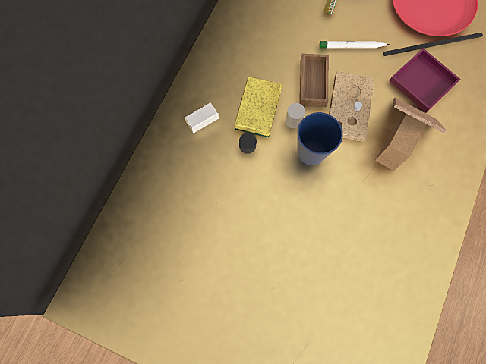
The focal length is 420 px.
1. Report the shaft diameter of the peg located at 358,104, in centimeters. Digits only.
1.5
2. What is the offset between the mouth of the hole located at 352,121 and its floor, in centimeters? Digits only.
1.3
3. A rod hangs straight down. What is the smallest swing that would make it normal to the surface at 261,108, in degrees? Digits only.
0
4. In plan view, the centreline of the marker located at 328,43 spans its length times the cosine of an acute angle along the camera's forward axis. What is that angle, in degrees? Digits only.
90
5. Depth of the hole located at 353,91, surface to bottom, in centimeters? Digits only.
0.3
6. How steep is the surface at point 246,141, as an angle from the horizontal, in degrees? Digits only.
0
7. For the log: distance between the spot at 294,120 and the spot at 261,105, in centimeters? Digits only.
7.4
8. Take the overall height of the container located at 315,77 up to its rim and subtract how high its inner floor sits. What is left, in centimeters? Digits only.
1.8
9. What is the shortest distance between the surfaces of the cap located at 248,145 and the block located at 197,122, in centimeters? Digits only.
6.6
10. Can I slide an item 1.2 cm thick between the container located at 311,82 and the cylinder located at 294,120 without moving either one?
Yep.
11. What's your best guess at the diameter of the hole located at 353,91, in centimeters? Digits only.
3.1
